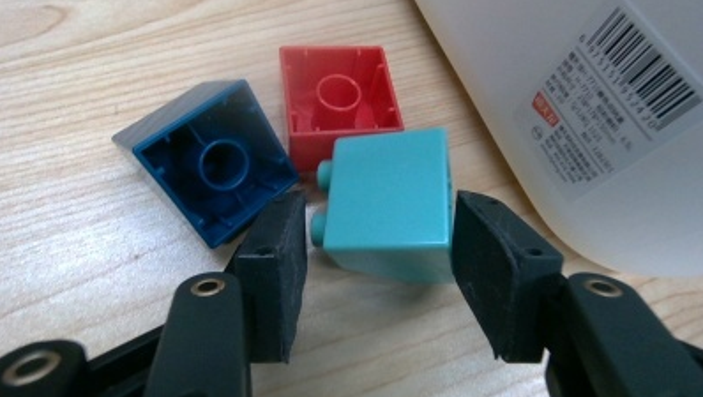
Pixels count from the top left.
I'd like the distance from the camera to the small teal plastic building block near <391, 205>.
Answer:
approx. 8.1 centimeters
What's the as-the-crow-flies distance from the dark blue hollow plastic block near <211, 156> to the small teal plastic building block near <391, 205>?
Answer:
approx. 4.8 centimeters
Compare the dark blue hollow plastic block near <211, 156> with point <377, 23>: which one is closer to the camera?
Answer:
the dark blue hollow plastic block near <211, 156>
